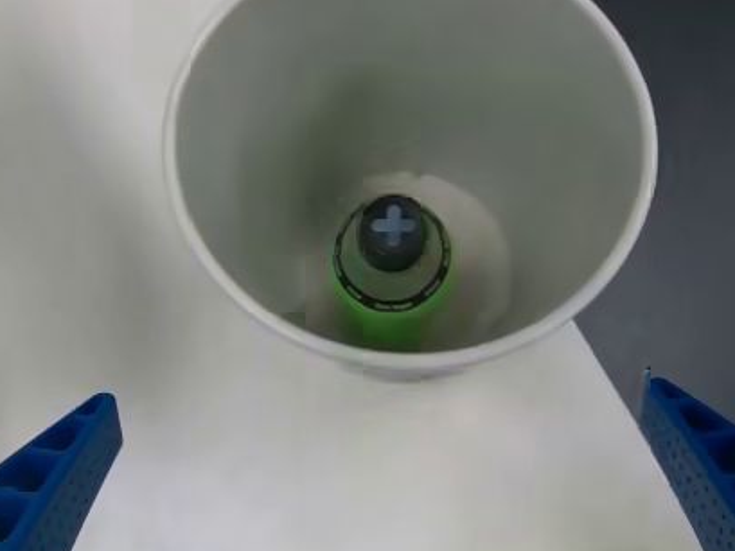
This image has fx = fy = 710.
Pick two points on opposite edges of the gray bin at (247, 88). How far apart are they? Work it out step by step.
Real size: about 20.5 cm
Opposite edges: (219, 281), (608, 22)
Size in the image = sqrt((608 - 219)^2 + (281 - 22)^2) = 467 px
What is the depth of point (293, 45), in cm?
37.3
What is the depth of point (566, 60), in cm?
35.2
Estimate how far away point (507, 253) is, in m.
0.51
